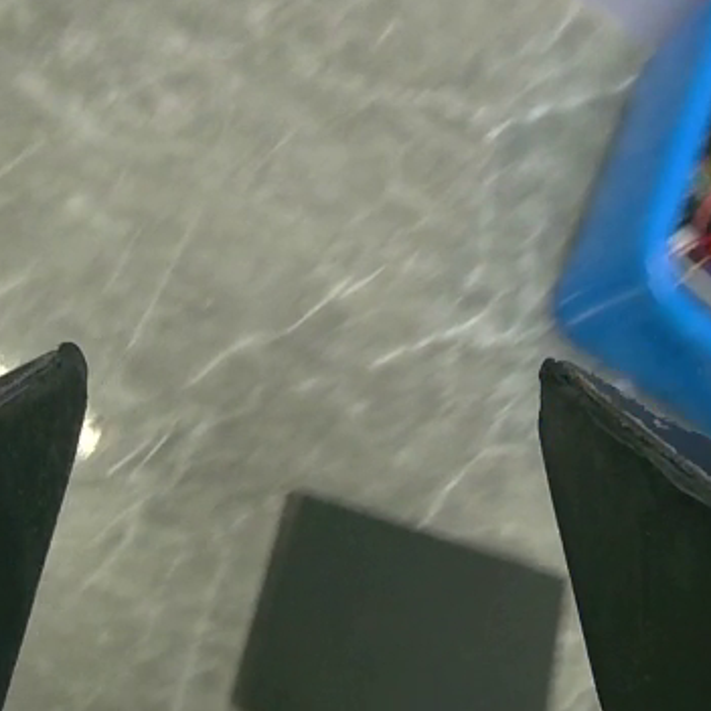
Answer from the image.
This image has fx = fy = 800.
Tell me if the dark slab is further right than the fingers. Answer: yes
By how much should the gripper move forward to bring its tips level with the dark slab? Tell me briefly. Answer: Approx. 26 mm.
